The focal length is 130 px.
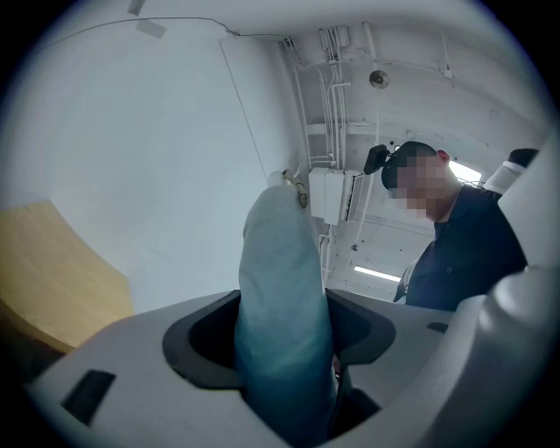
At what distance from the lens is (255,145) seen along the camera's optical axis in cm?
116.0

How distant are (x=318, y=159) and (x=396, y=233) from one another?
258.2 cm

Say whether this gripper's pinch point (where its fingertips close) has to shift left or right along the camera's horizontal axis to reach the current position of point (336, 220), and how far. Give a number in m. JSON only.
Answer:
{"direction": "right", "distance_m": 1.025}

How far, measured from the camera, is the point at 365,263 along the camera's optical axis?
392.9cm

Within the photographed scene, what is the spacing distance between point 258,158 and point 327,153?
1181mm

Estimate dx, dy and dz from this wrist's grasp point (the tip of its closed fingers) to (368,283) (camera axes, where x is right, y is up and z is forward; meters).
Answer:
(3.827, -2.433, 4.636)

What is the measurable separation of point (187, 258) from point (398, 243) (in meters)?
4.161

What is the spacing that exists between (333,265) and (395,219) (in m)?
3.403

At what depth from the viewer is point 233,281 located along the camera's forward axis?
4.234ft

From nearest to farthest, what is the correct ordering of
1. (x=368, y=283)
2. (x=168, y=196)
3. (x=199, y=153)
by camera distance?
(x=168, y=196), (x=199, y=153), (x=368, y=283)

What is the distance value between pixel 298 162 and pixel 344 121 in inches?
34.99

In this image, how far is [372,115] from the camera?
3.856 ft

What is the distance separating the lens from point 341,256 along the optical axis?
175.33 inches

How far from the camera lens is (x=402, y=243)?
262.3 centimetres

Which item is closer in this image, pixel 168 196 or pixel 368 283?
pixel 168 196

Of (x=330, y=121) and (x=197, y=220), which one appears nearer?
(x=197, y=220)

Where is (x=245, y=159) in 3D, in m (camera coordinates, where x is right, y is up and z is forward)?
(-0.301, 0.590, 1.106)

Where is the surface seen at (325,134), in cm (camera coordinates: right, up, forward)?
(65.5, 128.7, 160.7)

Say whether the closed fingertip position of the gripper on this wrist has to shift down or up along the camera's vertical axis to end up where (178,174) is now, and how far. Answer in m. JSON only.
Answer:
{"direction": "up", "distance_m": 0.365}

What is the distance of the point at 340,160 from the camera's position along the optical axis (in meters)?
1.755

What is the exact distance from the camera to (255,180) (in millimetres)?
1276

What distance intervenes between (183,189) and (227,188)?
365 millimetres

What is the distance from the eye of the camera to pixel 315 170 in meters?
1.934

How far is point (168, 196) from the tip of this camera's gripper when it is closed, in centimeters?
89.2

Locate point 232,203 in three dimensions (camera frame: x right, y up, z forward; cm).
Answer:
(-40.2, 18.6, 110.1)

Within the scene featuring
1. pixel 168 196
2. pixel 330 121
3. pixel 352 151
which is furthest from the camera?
pixel 352 151
